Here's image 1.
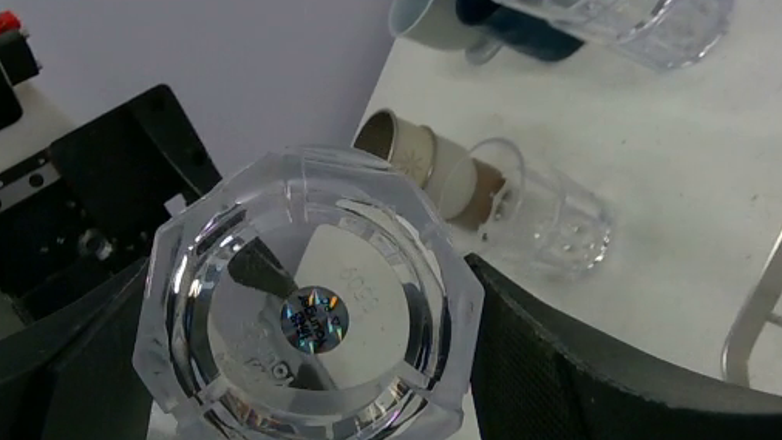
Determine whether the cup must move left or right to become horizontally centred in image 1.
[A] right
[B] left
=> [B]
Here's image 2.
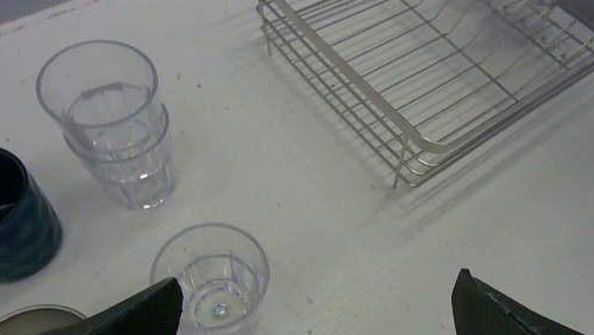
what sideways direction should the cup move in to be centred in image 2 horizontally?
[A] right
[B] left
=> [A]
